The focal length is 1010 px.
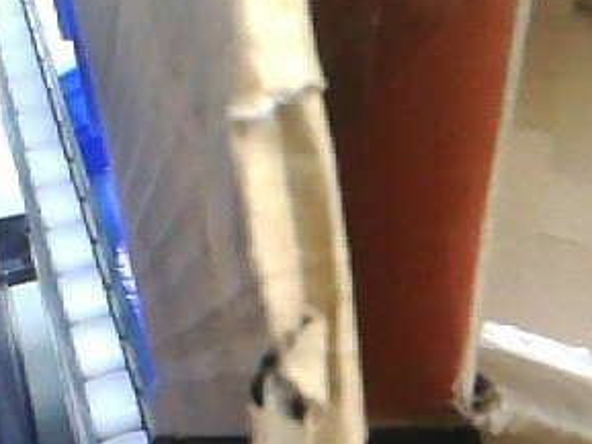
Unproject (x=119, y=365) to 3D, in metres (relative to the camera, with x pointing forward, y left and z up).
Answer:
(0.499, 0.087, -0.071)

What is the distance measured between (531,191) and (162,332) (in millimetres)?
199

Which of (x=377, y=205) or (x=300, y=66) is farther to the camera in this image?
(x=377, y=205)

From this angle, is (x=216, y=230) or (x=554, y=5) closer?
(x=216, y=230)

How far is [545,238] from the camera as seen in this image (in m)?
0.329

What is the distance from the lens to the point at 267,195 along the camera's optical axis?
0.081 meters

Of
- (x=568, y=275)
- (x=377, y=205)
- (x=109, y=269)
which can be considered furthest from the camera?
(x=109, y=269)

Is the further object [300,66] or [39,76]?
[39,76]

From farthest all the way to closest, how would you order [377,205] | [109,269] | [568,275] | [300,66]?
[109,269], [568,275], [377,205], [300,66]

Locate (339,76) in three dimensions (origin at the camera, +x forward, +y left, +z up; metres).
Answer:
(0.234, -0.010, 0.034)

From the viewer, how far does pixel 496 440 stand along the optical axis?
12.8 cm

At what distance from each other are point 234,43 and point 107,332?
44.6cm

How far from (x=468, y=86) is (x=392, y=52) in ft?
0.150

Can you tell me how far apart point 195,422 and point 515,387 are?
4.1 centimetres

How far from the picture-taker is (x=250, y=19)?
0.078 m

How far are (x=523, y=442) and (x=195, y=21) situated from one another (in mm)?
76

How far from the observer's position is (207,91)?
0.088 m

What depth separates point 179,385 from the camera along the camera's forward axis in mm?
144

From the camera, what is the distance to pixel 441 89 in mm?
161

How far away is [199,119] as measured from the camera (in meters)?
0.095

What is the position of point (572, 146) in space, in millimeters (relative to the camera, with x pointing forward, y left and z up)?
(341, -93, 26)

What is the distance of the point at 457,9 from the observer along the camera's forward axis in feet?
0.540

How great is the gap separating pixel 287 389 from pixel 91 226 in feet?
1.603
